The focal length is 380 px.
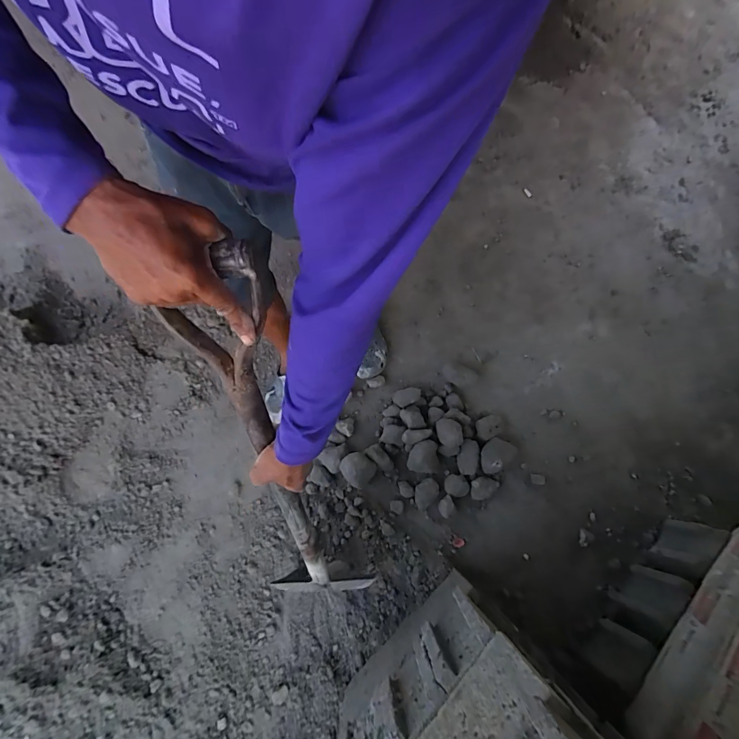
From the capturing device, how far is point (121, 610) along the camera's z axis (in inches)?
40.53

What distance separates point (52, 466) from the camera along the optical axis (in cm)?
107.2

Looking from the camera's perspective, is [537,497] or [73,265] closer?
[537,497]

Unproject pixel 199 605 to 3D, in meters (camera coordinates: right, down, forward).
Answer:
(-0.465, 0.646, 1.042)

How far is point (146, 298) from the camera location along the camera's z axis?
0.323 meters

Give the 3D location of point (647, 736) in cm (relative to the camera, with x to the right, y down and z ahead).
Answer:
(55.8, 73.6, 76.3)

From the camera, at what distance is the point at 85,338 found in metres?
1.121

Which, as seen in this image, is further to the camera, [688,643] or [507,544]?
[507,544]

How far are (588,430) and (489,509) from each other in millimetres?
396

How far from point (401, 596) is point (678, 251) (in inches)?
60.14

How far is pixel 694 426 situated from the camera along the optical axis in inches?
48.30

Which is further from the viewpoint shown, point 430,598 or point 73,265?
point 73,265

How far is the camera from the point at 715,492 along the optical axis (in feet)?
3.903

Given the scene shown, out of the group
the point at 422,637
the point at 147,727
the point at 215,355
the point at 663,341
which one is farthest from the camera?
the point at 663,341

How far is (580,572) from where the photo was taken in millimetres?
1077

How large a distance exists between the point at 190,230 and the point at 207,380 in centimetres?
95.3

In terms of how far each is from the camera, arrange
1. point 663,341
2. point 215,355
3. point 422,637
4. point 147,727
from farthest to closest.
point 663,341 > point 147,727 > point 422,637 > point 215,355

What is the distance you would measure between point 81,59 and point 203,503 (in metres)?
1.076

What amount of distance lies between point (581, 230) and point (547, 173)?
25.6 cm

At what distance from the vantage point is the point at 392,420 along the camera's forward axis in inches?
44.40

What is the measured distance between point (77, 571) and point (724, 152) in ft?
8.737

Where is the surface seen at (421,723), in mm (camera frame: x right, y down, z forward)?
(87, 597, 641)

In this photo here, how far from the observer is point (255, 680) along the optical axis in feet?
3.281
